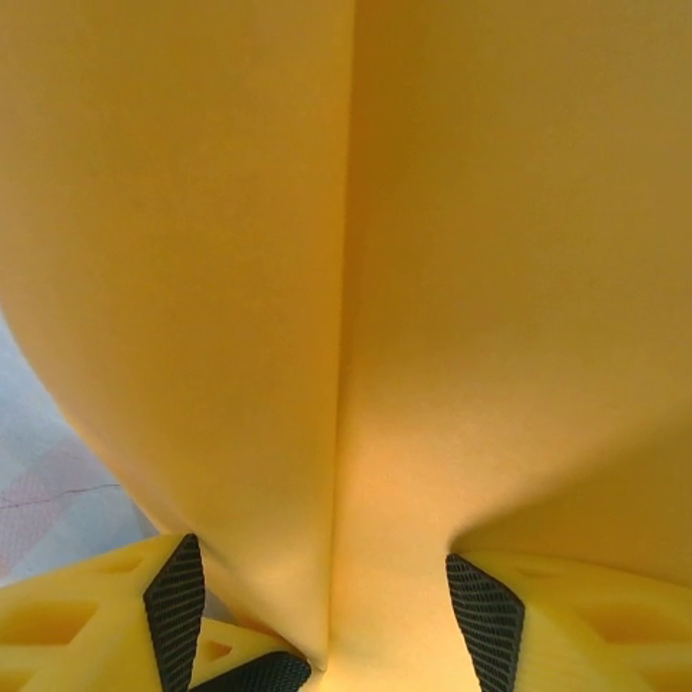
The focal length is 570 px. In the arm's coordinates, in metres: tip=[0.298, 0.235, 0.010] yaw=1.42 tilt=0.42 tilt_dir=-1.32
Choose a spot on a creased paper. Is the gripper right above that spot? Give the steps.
Creased paper: pixel (348, 289)
Spot straight below the gripper: (344, 541)
Offset right in the image ≈ 0.001 m
Offset up in the image ≈ 0.049 m
Image right, in the arm's axes = (cos(yaw), sin(yaw)) = (cos(1.42), sin(1.42)) = (0.150, 0.989)
Image up, in the arm's axes = (-sin(yaw), cos(yaw)) = (-0.989, 0.150)
Move = offset right × image right + offset up × image up = 0.001 × (0.150, 0.989) + 0.049 × (-0.989, 0.150) = (-0.048, 0.008) m
New position = tip + move = (0.298, 0.235) + (-0.048, 0.008) = (0.250, 0.243) m
Distance to move = √((-0.048)² + 0.008²) = 0.049 m
Lined up (within 0.02 m)? 0.049 ≥ 0.02, so no
